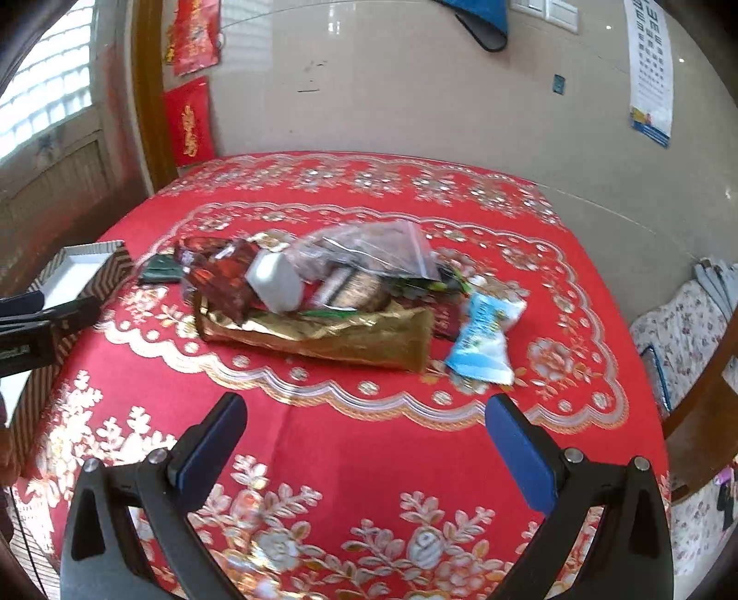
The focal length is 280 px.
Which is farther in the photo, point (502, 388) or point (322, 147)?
point (322, 147)

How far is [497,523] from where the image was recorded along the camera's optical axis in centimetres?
12.0

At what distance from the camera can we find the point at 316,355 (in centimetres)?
18.5

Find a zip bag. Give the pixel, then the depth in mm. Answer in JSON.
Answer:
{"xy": [374, 247], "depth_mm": 226}

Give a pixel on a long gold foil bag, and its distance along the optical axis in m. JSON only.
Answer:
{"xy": [323, 330], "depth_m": 0.181}

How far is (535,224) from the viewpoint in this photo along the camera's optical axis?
1.218 ft

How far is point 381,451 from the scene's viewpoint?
15.6 cm

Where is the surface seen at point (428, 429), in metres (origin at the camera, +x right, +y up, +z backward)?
(0.039, -0.074, -0.166)

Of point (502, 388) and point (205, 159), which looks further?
point (205, 159)

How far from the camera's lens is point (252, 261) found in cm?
20.8

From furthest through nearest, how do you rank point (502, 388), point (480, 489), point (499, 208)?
point (499, 208), point (502, 388), point (480, 489)

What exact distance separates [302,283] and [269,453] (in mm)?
135

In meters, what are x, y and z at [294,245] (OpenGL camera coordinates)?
(-0.063, 0.059, -0.242)

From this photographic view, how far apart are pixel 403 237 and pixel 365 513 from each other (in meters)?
0.215

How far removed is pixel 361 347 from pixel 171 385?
151mm

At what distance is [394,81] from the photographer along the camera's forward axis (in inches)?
17.92

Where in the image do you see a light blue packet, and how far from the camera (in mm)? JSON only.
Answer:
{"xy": [485, 339], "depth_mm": 188}

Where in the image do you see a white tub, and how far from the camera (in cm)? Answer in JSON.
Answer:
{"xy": [275, 282], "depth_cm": 19.8}

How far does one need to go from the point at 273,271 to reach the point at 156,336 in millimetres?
134

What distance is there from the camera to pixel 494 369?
17.9 cm

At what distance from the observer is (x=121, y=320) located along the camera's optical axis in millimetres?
216
